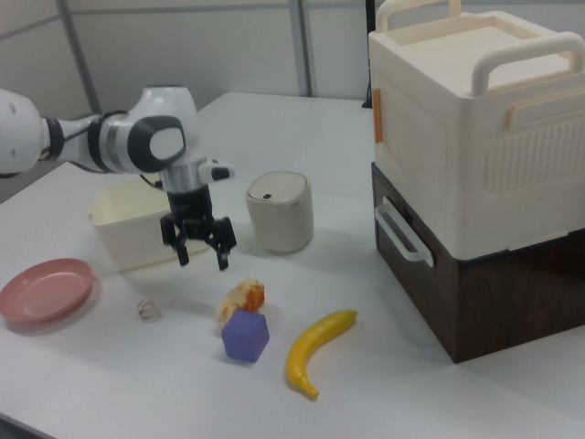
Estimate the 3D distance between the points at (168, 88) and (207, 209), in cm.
22.4
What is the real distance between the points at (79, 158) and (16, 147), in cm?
23.1
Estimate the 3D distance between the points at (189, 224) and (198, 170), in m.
0.12
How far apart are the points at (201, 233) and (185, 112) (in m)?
0.22
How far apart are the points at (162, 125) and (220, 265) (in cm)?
29.1
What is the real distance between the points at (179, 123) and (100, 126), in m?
0.12
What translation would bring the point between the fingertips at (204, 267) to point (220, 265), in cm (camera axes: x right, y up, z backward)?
3.6, 0.6, 3.5
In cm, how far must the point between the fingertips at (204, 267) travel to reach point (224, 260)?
6.1
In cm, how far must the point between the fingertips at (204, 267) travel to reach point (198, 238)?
6.9
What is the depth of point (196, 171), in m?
0.95
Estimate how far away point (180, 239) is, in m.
1.03
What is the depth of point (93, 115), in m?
0.91
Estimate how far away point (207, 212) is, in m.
0.99
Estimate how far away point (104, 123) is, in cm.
87.0
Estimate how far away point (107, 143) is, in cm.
85.5
